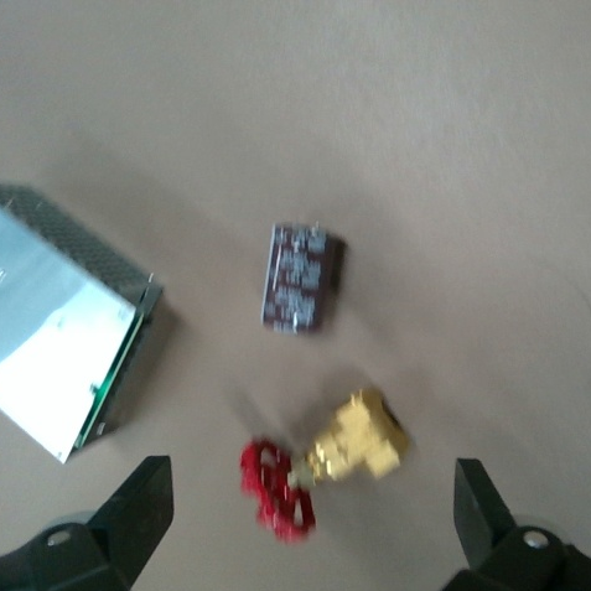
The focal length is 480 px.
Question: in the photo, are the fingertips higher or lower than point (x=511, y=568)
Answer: higher

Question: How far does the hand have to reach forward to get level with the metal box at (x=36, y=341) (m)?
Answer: approximately 0.082 m

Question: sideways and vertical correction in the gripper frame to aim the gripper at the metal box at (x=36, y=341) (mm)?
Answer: 147 mm left; 35 mm up

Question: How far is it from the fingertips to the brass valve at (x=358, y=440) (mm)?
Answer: approximately 57 mm

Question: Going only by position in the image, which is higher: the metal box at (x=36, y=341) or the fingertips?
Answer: the metal box at (x=36, y=341)

